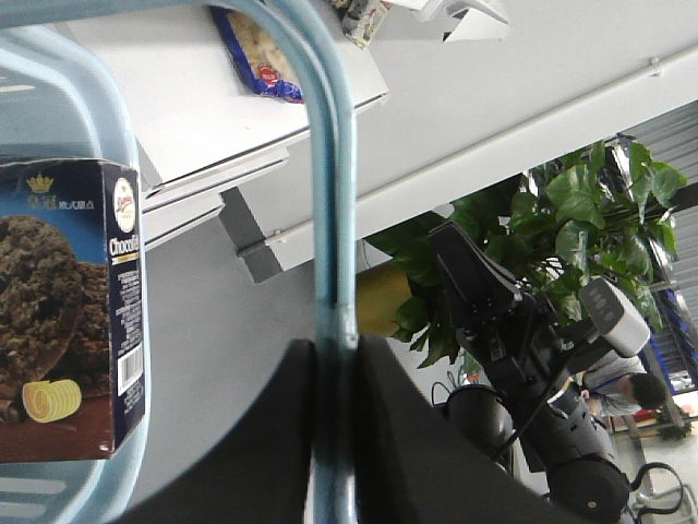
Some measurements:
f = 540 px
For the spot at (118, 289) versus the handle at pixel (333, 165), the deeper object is the spot at (118, 289).
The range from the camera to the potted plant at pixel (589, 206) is 149.1cm.
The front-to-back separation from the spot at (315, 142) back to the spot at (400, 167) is 129.4cm.
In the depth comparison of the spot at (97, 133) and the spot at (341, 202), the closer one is the spot at (341, 202).
